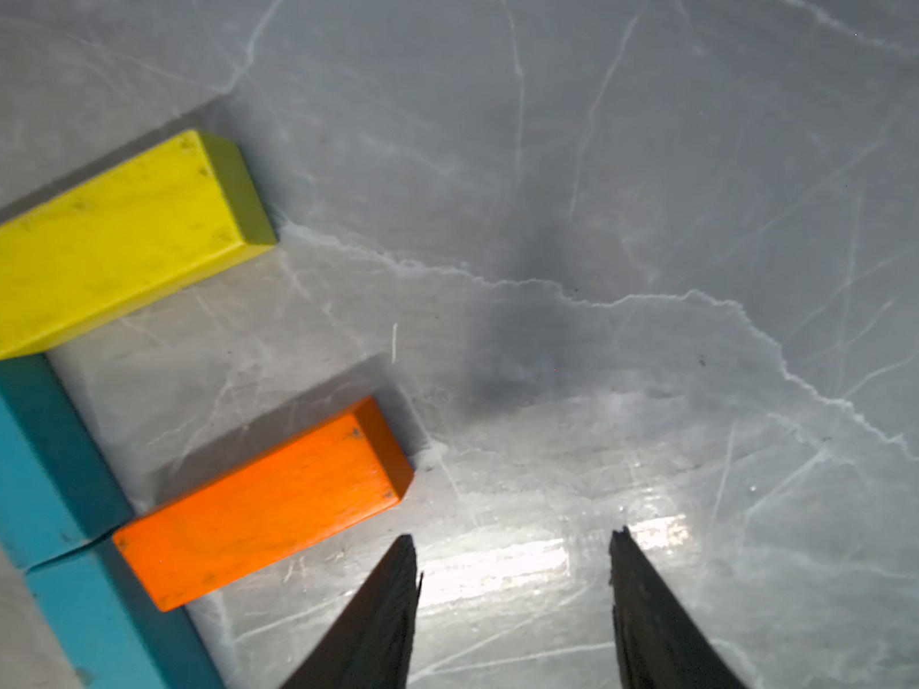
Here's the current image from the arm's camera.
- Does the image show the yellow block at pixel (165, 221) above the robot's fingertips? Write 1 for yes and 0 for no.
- 1
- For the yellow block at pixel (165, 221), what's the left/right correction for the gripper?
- Left 3.7 inches
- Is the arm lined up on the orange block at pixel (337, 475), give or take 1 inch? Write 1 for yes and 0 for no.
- 0
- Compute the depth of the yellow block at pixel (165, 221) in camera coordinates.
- 4.0 inches
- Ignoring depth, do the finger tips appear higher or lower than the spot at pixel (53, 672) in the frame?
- Higher
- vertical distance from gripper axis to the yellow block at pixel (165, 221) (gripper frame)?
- Up 2.7 inches
